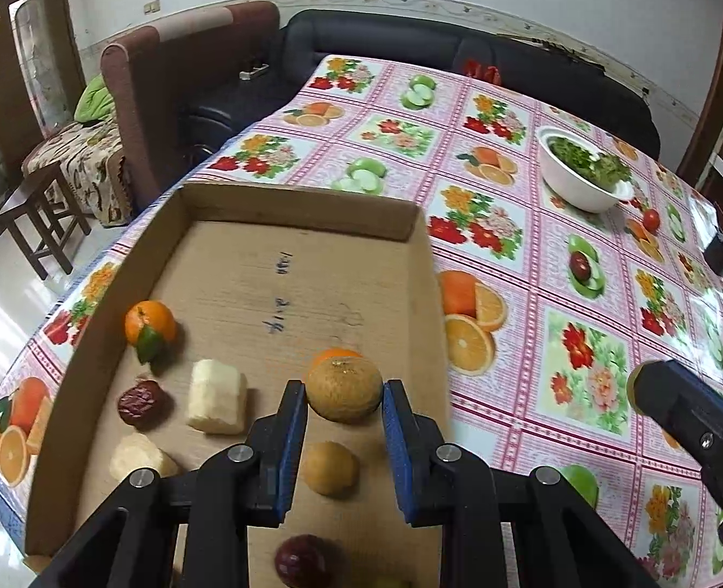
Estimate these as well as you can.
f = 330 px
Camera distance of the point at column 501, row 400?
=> 7.8 inches
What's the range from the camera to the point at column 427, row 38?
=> 43.3 inches
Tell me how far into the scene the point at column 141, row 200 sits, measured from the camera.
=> 49.3 inches
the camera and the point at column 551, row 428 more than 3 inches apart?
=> yes
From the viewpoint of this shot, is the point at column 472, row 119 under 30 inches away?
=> yes
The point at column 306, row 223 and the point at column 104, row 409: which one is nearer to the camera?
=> the point at column 104, row 409
